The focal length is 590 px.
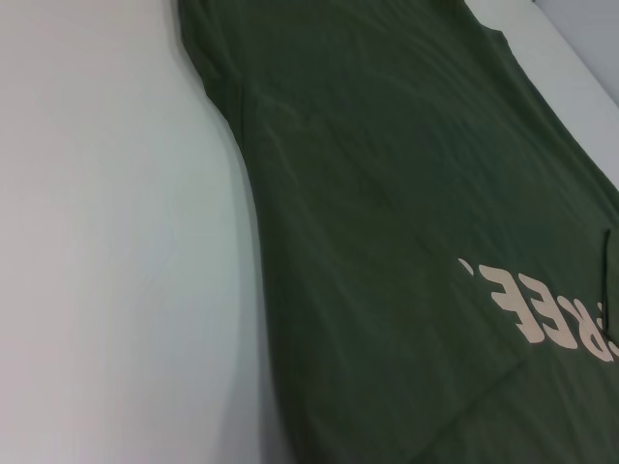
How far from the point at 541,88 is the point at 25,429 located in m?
0.772

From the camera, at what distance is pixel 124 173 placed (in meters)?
0.259

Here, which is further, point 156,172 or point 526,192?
point 526,192

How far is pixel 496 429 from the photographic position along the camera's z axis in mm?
291

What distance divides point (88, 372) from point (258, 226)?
4.56 inches

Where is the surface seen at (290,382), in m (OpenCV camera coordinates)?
(-0.005, 0.061, 0.243)

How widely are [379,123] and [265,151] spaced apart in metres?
0.132

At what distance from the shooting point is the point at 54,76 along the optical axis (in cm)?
27.0

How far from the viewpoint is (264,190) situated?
0.302 m

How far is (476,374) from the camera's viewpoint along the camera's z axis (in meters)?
0.305

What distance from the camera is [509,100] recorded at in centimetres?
64.3

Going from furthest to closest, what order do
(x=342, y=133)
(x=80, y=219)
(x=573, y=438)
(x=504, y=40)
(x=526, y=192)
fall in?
(x=504, y=40) → (x=526, y=192) → (x=342, y=133) → (x=573, y=438) → (x=80, y=219)

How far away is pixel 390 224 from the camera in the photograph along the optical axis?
1.138 ft

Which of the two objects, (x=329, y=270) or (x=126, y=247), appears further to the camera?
(x=329, y=270)

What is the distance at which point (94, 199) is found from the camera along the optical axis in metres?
0.242

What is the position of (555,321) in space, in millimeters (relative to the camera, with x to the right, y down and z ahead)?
(167, 57, 394)

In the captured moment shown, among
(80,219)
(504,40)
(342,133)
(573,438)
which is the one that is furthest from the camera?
(504,40)

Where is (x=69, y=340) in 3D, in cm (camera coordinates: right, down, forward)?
(-7.9, 3.6, 20.2)

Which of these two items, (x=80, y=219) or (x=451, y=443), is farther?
(x=451, y=443)

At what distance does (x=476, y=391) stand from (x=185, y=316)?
0.508 ft

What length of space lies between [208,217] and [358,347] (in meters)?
0.091

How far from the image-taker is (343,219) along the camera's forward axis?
0.321 m

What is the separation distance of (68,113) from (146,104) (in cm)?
4.3
